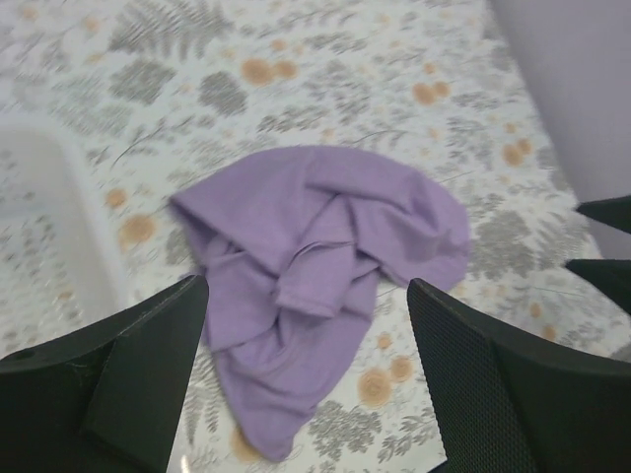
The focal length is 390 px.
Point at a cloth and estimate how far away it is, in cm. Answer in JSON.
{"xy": [292, 229], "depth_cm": 38.8}
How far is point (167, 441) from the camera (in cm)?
11.3
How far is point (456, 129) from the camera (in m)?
0.597
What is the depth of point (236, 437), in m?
0.373
